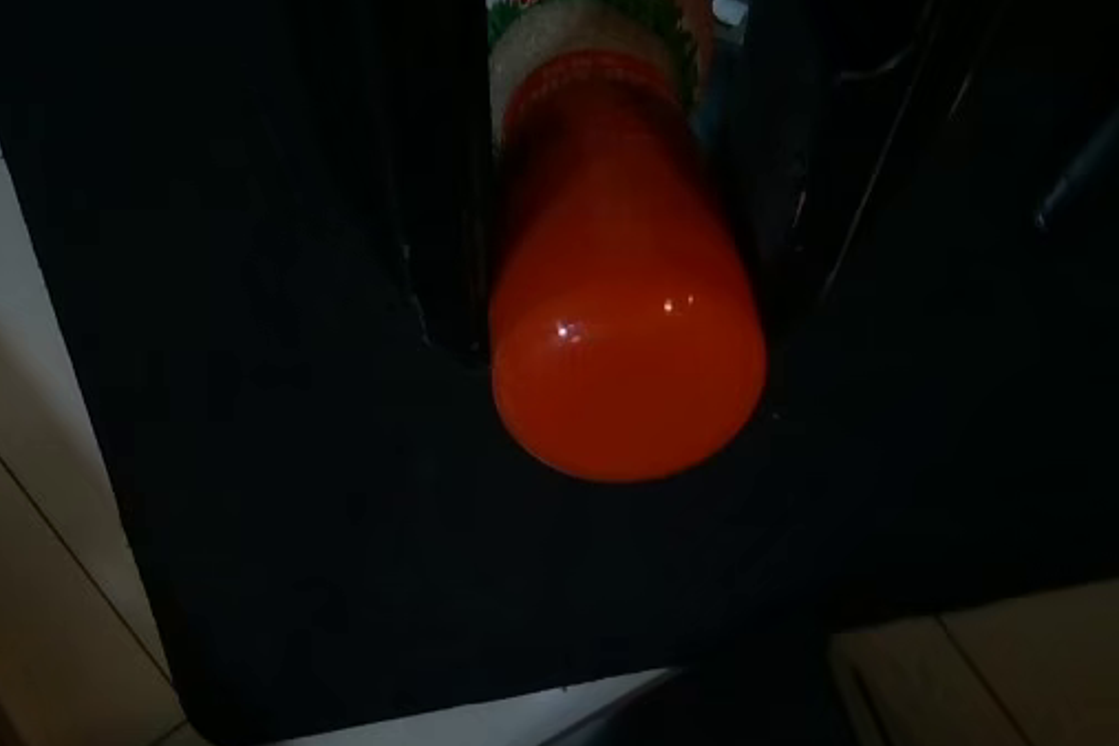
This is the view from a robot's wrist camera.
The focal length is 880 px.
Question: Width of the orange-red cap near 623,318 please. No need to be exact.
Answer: 2 cm

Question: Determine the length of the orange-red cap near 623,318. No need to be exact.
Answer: 4 cm

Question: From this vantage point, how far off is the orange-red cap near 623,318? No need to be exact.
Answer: 7 cm

